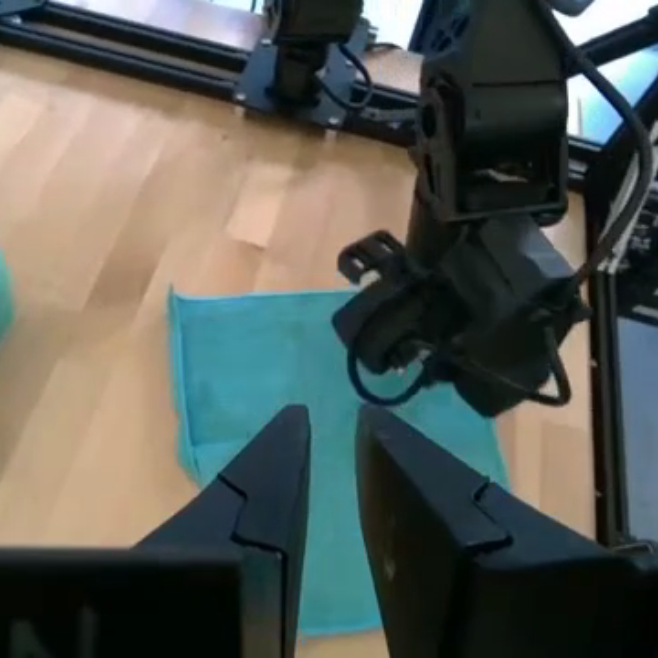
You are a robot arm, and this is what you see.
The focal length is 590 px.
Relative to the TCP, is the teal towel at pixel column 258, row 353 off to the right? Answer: no
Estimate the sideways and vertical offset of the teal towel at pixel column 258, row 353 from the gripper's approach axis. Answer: 3.2 centimetres to the left, 14.0 centimetres down
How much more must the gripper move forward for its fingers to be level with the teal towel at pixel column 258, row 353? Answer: 39.3 centimetres
